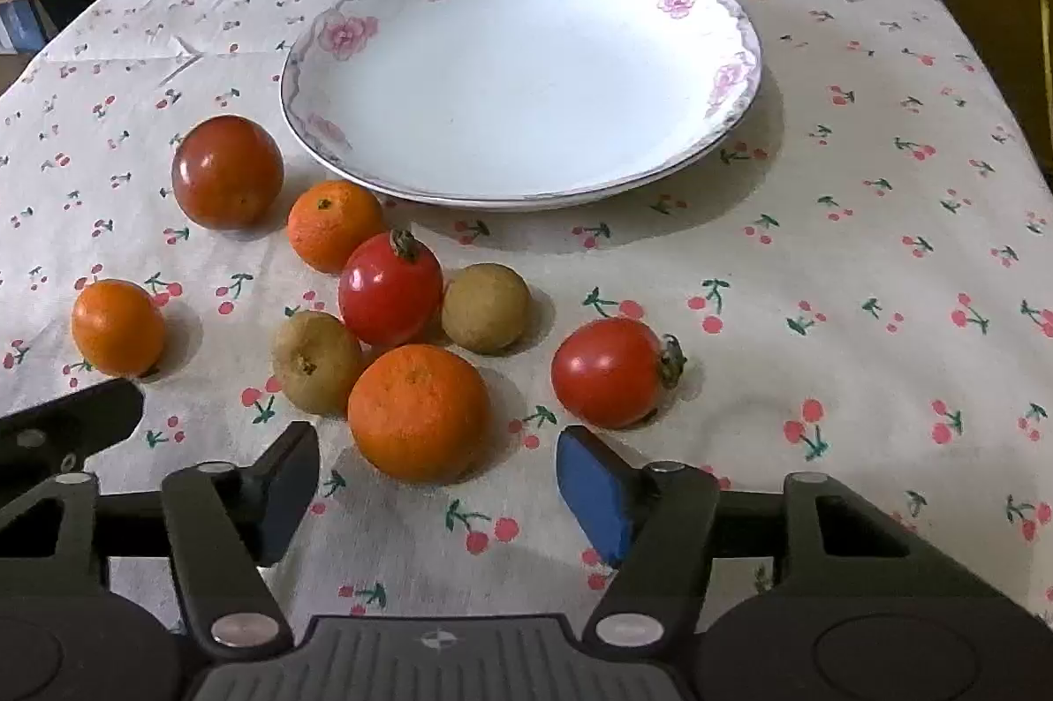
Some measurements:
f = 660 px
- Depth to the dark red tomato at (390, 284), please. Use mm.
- approximately 180 mm
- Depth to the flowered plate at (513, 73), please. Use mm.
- approximately 265 mm
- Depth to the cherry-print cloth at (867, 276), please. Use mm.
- approximately 183 mm
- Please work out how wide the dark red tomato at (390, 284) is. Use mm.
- approximately 29 mm
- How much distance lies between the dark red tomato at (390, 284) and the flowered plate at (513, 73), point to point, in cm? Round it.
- approximately 13 cm
